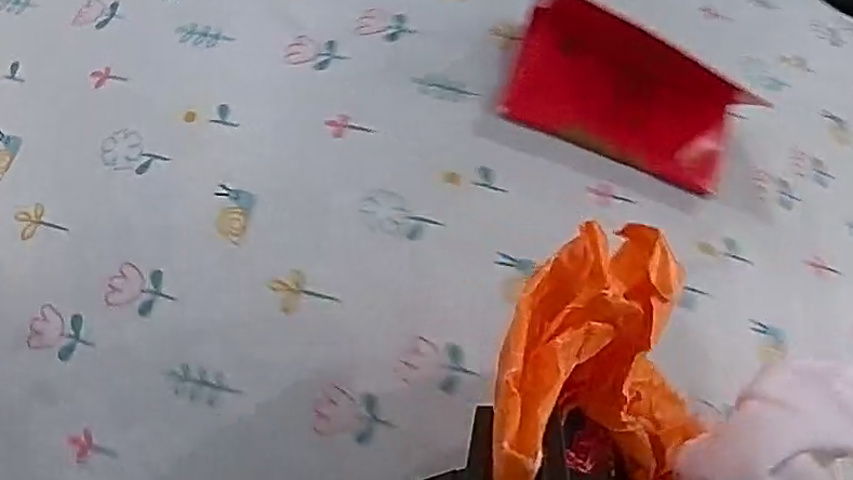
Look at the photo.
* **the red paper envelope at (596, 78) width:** 4.8 centimetres
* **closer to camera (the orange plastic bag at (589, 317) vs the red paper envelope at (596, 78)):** The orange plastic bag
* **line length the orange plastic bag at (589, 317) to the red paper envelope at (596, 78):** 16.1 centimetres
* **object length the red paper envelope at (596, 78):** 9.2 centimetres
